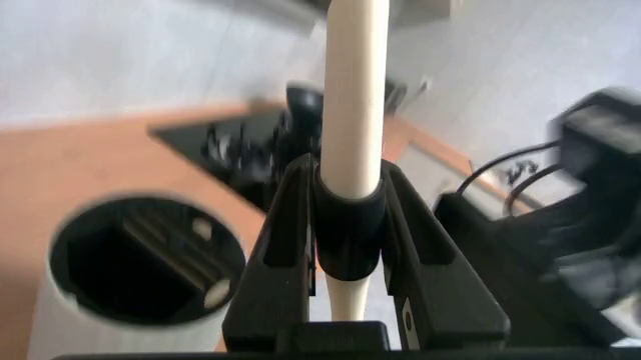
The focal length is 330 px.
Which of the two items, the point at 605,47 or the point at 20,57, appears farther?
the point at 605,47

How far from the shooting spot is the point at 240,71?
3.384 ft

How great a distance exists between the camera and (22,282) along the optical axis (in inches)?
14.35

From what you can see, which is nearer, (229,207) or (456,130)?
(229,207)

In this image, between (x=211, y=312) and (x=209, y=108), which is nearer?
(x=211, y=312)

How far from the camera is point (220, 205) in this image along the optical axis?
658mm

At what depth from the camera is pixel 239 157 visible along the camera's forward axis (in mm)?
856

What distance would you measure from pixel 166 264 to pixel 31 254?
0.931 feet

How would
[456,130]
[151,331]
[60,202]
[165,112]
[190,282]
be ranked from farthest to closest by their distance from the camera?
1. [456,130]
2. [165,112]
3. [60,202]
4. [190,282]
5. [151,331]

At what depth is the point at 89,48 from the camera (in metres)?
0.64

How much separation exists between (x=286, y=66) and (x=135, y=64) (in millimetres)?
618

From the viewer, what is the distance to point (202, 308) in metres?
0.22

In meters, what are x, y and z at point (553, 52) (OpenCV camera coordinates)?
(1.086, -0.608, 1.476)

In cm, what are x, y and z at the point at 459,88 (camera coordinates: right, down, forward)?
(73.9, -50.2, 169.2)

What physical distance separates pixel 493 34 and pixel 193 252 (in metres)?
1.78

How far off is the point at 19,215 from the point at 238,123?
0.63m

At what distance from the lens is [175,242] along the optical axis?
0.858ft

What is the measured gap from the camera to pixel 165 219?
0.28m

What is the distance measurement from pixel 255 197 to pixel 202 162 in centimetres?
14.9

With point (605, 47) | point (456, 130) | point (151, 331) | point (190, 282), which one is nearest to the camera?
point (151, 331)

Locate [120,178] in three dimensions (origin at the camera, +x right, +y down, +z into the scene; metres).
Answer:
(-0.358, -0.010, 0.585)

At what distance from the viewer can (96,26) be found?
62.2 cm

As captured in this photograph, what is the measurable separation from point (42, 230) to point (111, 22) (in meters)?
0.44
